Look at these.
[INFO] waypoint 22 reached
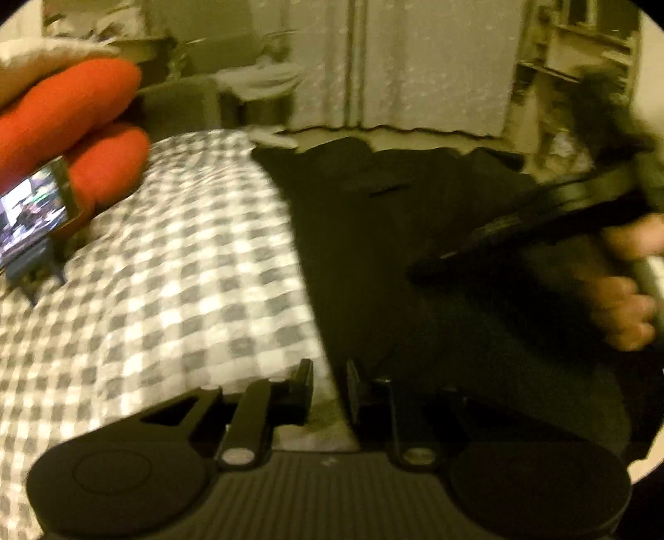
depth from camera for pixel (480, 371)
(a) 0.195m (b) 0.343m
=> (a)
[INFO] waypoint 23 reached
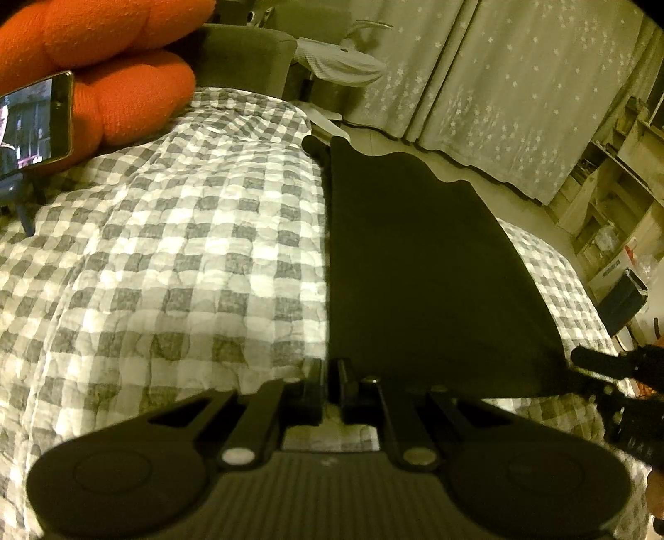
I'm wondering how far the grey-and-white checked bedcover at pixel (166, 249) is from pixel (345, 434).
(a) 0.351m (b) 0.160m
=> (b)
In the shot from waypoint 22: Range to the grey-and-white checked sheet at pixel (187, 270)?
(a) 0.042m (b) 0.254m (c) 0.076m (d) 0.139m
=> (b)
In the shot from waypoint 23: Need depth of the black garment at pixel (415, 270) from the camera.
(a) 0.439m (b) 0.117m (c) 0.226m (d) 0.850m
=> (c)
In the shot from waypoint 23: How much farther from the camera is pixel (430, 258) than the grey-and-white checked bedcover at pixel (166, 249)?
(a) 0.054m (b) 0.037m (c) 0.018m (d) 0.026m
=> (a)
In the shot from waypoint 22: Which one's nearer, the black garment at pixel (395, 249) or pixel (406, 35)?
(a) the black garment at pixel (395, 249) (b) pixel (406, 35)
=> (a)
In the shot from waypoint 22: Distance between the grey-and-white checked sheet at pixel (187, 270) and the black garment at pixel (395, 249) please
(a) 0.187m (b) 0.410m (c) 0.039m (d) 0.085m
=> (a)
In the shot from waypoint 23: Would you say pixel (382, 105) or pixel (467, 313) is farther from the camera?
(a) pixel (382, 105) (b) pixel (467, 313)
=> (a)
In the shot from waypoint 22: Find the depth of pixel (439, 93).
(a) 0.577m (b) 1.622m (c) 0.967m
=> (b)
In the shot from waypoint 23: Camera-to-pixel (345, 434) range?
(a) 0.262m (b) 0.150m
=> (b)
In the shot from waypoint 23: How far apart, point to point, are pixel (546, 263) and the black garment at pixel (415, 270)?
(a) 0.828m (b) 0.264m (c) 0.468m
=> (b)
